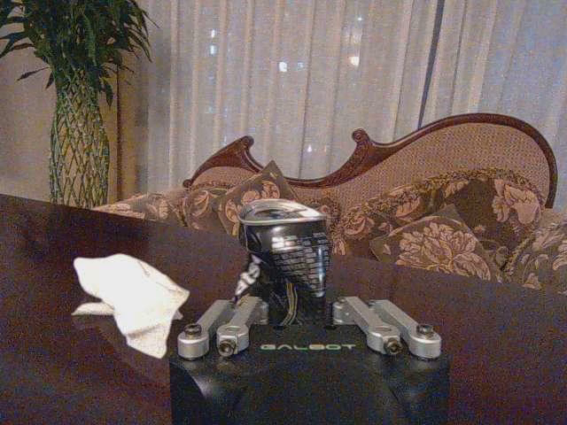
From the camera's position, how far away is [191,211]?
158.0 cm

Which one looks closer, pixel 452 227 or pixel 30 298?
pixel 30 298

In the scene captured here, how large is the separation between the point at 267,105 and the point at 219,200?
105.9cm

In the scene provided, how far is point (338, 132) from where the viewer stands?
7.292ft

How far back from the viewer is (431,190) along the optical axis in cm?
132.6

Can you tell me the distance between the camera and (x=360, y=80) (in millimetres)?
2117

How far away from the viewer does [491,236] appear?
4.055 feet

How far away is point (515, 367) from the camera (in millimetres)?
240

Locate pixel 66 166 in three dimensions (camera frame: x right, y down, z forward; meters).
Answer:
(-1.231, -0.275, 1.980)

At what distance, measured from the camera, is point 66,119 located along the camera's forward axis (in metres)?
1.851

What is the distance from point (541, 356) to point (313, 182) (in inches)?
58.84

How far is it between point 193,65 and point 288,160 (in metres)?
0.944

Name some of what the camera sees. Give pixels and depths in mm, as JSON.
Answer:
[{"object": "larger tissue", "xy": [130, 296], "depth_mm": 248}]

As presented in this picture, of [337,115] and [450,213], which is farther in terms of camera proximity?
[337,115]

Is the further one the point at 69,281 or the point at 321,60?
the point at 321,60

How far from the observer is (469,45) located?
195.3cm

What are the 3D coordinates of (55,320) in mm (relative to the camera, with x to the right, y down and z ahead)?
(-165, 78, 253)

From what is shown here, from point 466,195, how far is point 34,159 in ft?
9.252
